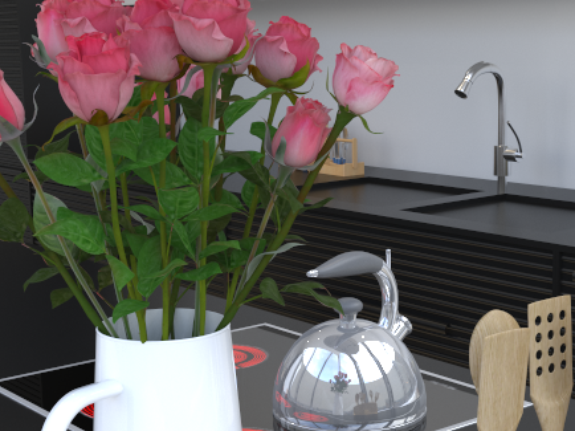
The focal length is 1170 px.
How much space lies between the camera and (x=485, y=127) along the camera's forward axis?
4.16 metres

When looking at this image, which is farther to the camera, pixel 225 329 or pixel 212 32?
pixel 225 329

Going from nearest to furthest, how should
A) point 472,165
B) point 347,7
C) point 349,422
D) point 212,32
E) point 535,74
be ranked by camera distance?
point 212,32, point 349,422, point 535,74, point 472,165, point 347,7

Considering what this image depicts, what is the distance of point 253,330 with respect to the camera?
84.1 inches

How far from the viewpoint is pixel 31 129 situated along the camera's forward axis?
521 centimetres

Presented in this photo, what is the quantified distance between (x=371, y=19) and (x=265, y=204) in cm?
362

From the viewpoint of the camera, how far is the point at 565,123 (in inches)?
153

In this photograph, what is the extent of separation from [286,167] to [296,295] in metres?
2.81

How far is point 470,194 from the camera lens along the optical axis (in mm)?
3809

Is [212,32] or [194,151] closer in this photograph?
[212,32]

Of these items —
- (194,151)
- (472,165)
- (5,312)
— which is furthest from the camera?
(472,165)

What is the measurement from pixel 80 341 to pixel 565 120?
7.42 ft

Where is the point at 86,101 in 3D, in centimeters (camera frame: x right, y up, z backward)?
(-14, 8, -83)

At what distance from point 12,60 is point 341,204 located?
2.22 metres

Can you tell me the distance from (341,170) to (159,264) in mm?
3406

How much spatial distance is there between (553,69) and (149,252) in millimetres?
3133

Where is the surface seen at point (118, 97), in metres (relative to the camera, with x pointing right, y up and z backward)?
(-0.12, 0.08, -0.84)

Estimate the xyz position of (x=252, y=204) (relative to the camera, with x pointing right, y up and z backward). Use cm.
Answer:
(-3, 1, -106)

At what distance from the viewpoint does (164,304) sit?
3.21ft

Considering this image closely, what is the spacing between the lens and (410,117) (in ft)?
14.6

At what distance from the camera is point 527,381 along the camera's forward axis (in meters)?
3.06

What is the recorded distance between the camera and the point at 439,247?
326cm

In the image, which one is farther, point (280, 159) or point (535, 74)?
point (535, 74)
